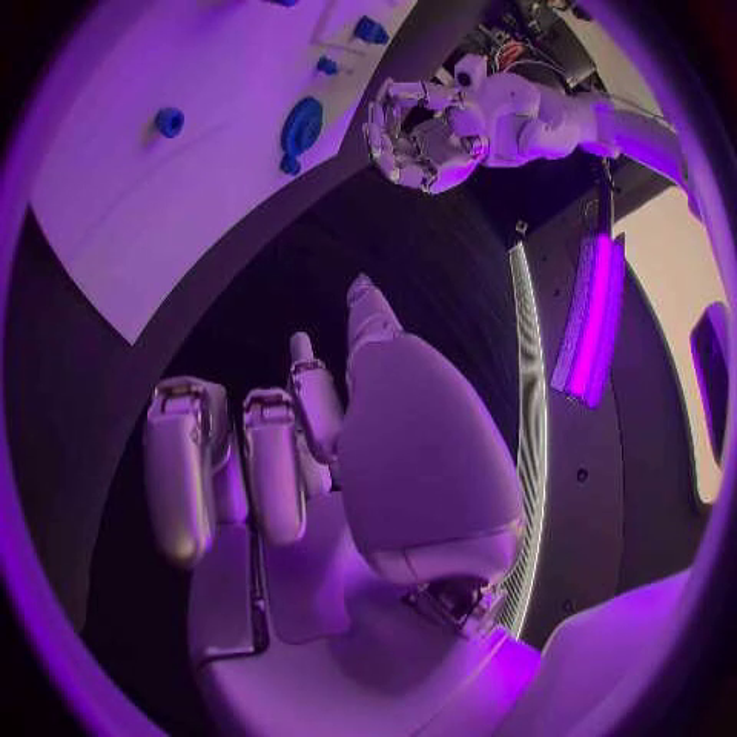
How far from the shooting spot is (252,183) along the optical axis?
0.18m

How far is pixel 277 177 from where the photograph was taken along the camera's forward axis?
20.9 centimetres

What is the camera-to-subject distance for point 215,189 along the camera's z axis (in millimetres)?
135

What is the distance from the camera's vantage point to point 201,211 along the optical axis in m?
0.14
